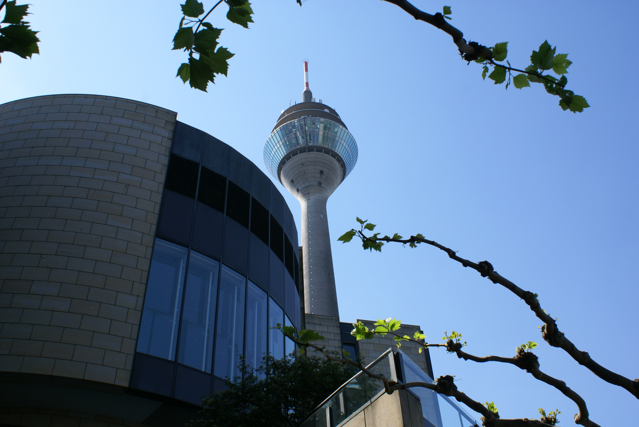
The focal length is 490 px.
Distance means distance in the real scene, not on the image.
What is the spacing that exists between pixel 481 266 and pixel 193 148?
14.9 metres

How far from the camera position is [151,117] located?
1755cm

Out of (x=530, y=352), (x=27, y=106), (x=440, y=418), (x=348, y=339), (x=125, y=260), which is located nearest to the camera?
(x=530, y=352)

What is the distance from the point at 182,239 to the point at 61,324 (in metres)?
4.51

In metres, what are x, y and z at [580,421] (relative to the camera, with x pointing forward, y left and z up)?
(4.55, -2.43, -1.94)

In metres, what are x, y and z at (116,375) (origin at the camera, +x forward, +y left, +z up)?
(11.95, 4.98, -3.97)

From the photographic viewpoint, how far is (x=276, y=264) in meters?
19.8

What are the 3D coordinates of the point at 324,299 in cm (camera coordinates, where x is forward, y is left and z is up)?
(5166, -52, -908)

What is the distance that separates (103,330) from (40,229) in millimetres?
3661

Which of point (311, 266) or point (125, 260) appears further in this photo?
point (311, 266)

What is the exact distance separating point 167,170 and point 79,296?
5481 mm

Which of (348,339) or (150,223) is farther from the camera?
(348,339)

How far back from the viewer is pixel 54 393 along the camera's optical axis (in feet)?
39.4

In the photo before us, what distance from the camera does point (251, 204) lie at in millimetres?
19250

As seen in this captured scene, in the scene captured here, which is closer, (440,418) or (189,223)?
(440,418)

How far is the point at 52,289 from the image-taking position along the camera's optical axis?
1250 cm

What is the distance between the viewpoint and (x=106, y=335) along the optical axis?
12281 millimetres

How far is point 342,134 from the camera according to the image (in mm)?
70000

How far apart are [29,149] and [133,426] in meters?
9.23

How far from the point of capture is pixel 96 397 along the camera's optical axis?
12.3 m

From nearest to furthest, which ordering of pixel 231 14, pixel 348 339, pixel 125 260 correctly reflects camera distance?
pixel 231 14, pixel 125 260, pixel 348 339

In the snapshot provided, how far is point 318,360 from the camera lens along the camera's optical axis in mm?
13812

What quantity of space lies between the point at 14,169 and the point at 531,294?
15.8 meters
